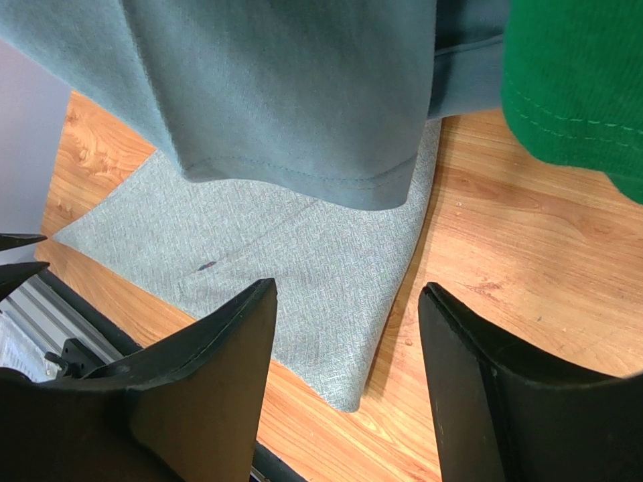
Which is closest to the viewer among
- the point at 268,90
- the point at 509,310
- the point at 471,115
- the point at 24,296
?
the point at 268,90

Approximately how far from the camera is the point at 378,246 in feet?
1.025

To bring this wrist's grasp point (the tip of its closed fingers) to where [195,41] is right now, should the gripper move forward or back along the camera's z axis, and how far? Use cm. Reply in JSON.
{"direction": "back", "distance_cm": 2.6}

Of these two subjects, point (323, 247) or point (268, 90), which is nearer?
point (268, 90)

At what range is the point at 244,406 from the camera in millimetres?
106

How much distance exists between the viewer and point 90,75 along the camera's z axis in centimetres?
12.8

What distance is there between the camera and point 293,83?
0.143 meters

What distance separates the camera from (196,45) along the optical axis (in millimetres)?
124

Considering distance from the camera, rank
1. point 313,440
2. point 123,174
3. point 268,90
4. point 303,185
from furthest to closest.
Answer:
point 123,174, point 313,440, point 303,185, point 268,90

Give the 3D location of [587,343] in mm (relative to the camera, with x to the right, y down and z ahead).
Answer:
(158, 60, 245)

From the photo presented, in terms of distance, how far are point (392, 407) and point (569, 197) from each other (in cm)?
18.9

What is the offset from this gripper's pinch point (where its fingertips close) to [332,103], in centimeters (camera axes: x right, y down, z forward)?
(-0.4, -6.6, 0.6)

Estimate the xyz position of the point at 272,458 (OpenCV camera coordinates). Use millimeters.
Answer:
(-42, 189, 377)

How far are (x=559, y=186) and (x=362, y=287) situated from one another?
0.482 ft

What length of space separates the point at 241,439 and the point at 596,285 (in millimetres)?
229

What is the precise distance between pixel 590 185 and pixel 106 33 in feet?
0.835

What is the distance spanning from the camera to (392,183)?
202 mm

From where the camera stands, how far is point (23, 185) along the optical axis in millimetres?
621

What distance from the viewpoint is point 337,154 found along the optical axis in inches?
6.86

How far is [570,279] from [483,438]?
21.8 cm

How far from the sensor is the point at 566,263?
25.3 centimetres

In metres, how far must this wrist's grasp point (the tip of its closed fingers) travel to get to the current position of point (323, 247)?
0.203

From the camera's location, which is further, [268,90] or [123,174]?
[123,174]

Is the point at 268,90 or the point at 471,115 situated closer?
the point at 268,90

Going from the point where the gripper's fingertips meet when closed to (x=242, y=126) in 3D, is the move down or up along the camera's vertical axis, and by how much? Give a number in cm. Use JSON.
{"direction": "up", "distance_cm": 5.8}

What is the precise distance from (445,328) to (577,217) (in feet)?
0.654

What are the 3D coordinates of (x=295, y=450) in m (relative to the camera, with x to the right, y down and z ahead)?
(-0.022, 0.175, 0.362)
